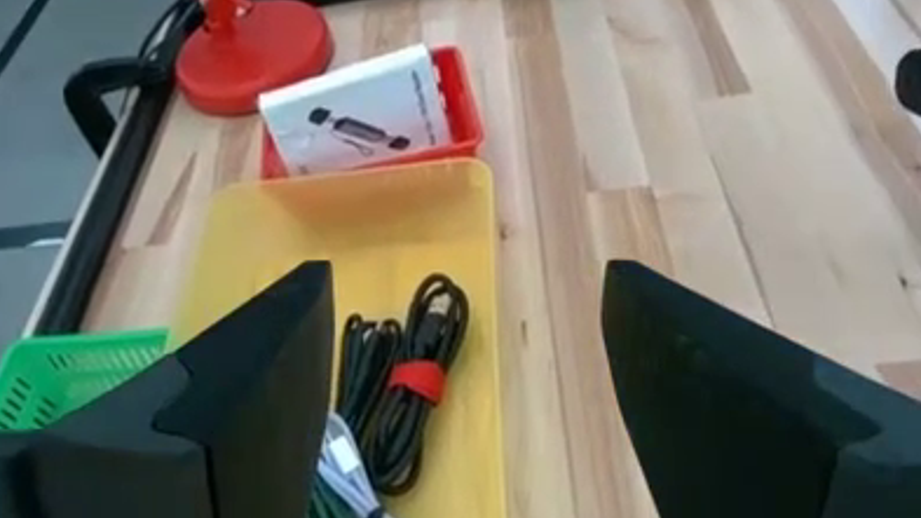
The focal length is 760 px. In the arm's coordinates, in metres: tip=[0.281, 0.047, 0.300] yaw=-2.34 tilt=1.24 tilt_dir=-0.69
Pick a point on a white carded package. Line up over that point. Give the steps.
White carded package: at (352, 108)
Going straight down, the gripper lands: below the picture
Gap right in the picture ≈ -0.091 m
Gap up in the picture ≈ 0.346 m
Picture right, in the arm's axes = (cos(yaw), sin(yaw)) = (cos(-2.34), sin(-2.34)) = (-0.696, -0.718)
Picture up, in the arm's axes = (-sin(yaw), cos(yaw)) = (0.718, -0.696)
Move = gap right × picture right + gap up × picture up = -0.091 × (-0.696, -0.718) + 0.346 × (0.718, -0.696) = (0.312, -0.175) m
Target = tip + move = (0.281, 0.047) + (0.312, -0.175) = (0.593, -0.128) m
Distance to move = √(0.312² + (-0.175)²) = 0.358 m
Lined up before moving (within 0.02 m)? 0.358 ≥ 0.02, so no
